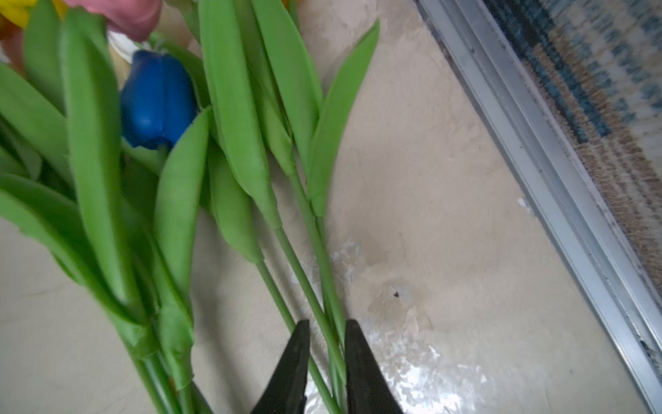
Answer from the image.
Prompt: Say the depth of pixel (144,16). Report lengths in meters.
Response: 0.096 meters

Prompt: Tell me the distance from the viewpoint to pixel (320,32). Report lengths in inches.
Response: 5.5 inches

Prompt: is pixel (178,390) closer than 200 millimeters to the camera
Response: Yes

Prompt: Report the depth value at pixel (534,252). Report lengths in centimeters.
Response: 11.5 centimeters

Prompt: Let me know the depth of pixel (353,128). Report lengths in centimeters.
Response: 13.4 centimeters

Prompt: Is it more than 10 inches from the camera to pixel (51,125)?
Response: No

